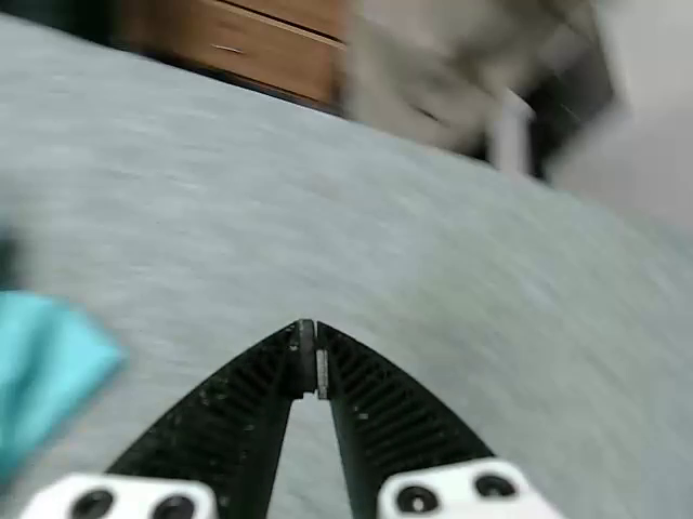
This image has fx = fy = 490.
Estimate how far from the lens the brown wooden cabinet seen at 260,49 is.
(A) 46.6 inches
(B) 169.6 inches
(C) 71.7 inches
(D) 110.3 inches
A
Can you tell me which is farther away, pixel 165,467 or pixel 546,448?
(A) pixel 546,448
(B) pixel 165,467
A
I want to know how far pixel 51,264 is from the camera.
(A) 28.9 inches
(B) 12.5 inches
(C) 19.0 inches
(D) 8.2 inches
B
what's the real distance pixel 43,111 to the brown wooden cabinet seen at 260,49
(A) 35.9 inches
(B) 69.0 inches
A
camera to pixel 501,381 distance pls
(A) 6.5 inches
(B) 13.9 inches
B
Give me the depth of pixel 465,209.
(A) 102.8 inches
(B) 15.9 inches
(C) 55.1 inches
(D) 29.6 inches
B
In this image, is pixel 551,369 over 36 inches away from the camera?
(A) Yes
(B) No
B
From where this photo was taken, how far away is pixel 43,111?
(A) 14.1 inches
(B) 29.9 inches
A
